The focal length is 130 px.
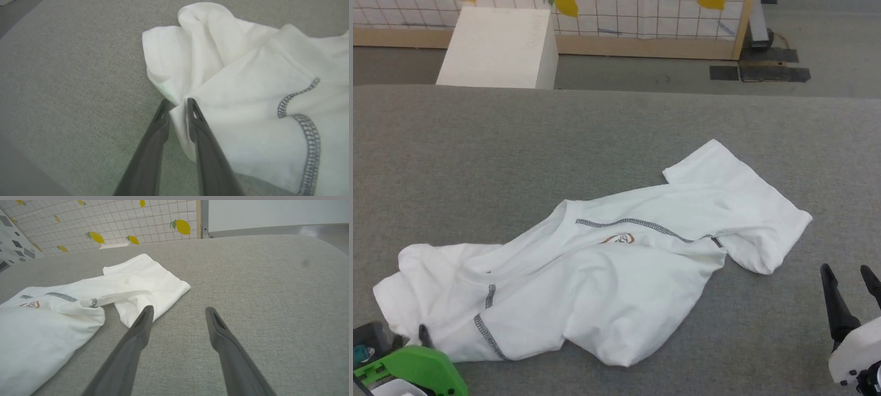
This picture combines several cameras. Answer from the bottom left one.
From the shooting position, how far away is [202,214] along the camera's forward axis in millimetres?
873

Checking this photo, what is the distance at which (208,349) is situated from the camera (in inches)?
6.10

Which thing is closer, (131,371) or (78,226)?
(131,371)

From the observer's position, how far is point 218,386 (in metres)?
0.132

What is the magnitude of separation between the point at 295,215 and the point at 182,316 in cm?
115.2

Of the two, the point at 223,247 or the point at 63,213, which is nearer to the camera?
the point at 223,247

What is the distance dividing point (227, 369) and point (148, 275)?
21.6 centimetres

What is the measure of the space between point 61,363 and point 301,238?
512 millimetres

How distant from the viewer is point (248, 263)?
0.817 feet

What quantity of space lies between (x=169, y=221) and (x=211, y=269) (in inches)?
26.50

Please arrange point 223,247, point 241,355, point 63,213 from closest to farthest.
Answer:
point 241,355, point 223,247, point 63,213

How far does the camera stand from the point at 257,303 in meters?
0.187

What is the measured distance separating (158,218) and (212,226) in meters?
0.403

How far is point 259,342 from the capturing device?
6.00 inches

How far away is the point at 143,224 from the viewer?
0.813 meters

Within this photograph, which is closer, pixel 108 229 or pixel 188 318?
pixel 188 318

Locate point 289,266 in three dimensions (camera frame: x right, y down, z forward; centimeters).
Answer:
(20.3, -5.5, 23.1)

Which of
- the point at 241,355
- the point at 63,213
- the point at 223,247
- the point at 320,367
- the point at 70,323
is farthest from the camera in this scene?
the point at 63,213

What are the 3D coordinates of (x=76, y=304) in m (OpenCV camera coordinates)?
(-0.129, 0.008, 0.172)

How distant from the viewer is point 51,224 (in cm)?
86.7

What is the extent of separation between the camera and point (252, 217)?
2.863 feet

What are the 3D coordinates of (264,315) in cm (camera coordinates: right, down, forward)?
(11.7, 2.3, 17.3)

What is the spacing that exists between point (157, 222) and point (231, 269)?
0.712 m
